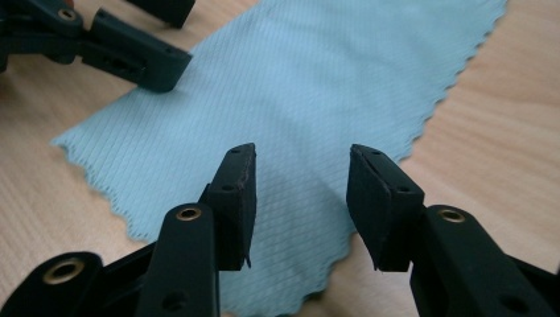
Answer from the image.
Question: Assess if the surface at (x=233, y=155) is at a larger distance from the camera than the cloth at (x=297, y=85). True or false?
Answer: false

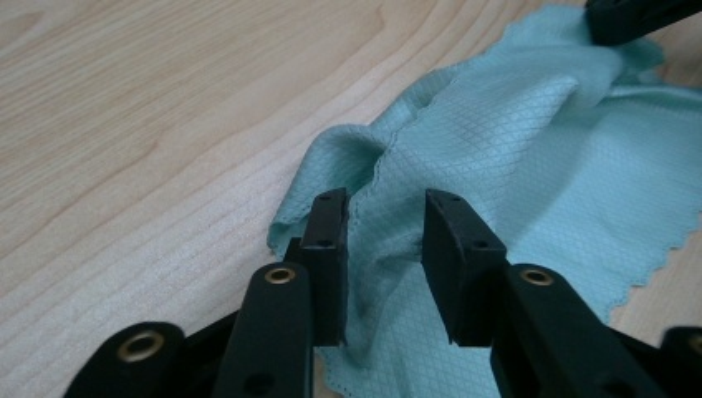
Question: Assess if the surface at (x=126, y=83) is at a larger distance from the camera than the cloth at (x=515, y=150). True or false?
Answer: true

